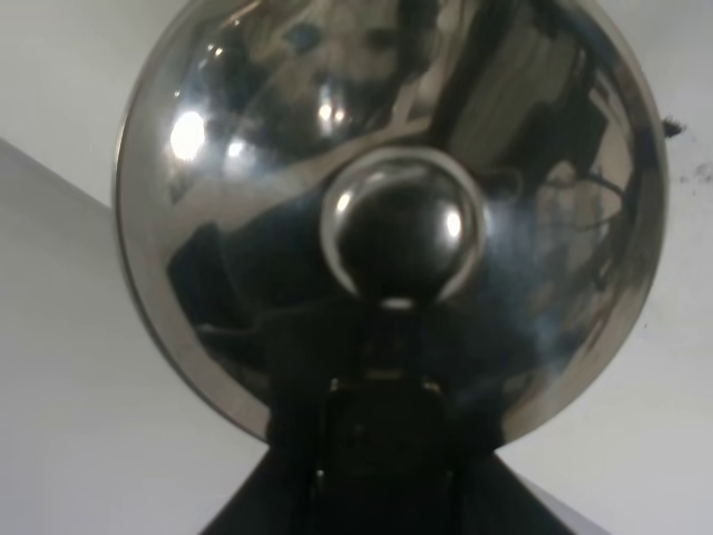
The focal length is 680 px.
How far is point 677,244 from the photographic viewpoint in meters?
0.265

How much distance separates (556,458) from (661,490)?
6.8 cm

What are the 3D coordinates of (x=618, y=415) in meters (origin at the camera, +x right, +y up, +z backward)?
(0.152, -0.089, -0.396)

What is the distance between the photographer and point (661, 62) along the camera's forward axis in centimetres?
20.6

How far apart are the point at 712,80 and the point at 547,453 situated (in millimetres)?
336

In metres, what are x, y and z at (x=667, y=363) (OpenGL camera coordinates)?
(0.152, -0.050, -0.333)

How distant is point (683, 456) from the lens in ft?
1.328

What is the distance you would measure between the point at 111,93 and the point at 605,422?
33.3cm

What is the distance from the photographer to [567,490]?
51.6 centimetres

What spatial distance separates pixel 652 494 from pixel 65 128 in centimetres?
43.9

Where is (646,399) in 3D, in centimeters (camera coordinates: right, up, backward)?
(15.7, -7.4, -36.9)

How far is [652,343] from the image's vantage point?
32.6 cm

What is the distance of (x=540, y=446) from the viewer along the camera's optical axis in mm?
476

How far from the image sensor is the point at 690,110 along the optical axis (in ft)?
0.705

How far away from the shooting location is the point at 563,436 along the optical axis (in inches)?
17.65

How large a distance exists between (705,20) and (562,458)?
1.164 ft

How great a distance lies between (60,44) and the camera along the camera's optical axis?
0.325 m
